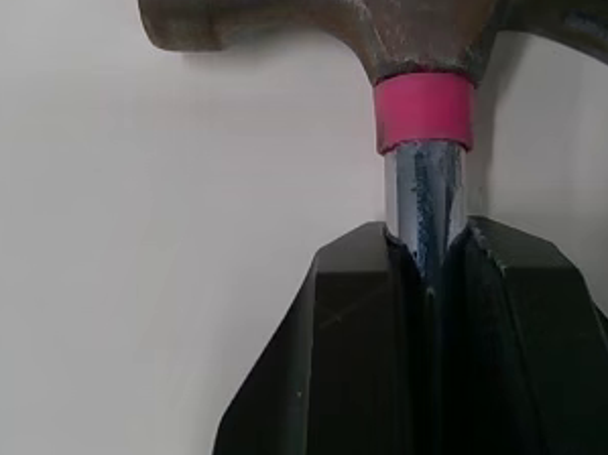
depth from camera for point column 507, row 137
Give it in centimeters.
10.6 centimetres
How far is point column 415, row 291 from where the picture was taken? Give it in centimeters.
9.1 centimetres
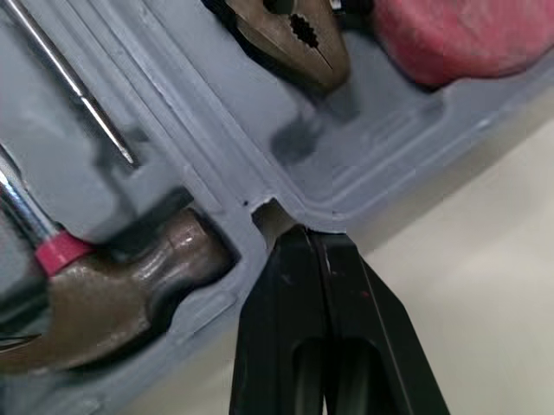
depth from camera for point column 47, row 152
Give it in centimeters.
9.1 centimetres
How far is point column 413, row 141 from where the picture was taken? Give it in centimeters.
8.6 centimetres
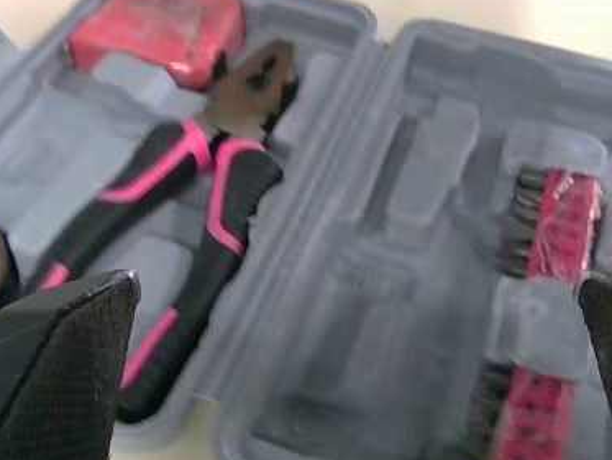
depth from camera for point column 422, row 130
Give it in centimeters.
23.4 centimetres
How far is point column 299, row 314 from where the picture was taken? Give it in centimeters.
18.6 centimetres
